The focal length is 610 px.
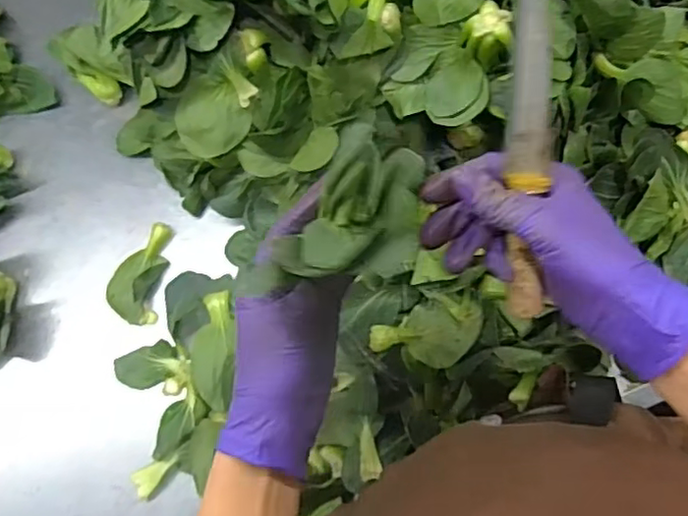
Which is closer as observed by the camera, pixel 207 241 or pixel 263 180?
pixel 263 180

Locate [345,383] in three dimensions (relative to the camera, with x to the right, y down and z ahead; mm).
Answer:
(3, 112, 571)

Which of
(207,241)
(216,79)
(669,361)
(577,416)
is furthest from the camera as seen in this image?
(207,241)

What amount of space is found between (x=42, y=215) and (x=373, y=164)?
0.47 m

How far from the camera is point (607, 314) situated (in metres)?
0.33

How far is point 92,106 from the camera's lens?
2.366 feet

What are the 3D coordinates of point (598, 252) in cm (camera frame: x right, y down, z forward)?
(14.1, -0.3, 32.5)

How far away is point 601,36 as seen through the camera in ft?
1.57

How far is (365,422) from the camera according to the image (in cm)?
54.4

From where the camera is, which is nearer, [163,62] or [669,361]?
[669,361]

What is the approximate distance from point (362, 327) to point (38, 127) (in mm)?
453

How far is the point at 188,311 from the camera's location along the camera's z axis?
2.065ft

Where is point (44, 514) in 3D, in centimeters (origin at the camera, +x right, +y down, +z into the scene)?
(-25.5, 21.9, 59.0)

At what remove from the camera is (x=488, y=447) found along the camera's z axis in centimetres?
33.6

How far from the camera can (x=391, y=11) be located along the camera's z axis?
1.674 ft

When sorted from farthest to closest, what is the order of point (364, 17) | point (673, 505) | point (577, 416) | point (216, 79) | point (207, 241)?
1. point (207, 241)
2. point (216, 79)
3. point (364, 17)
4. point (577, 416)
5. point (673, 505)

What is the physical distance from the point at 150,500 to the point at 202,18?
0.43 meters

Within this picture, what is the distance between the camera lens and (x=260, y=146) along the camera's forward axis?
0.59m

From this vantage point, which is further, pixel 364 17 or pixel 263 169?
pixel 263 169

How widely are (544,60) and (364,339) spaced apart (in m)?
0.32

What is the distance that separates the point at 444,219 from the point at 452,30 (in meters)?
0.23

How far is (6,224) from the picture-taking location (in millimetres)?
700

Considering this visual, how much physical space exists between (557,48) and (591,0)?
0.253 ft
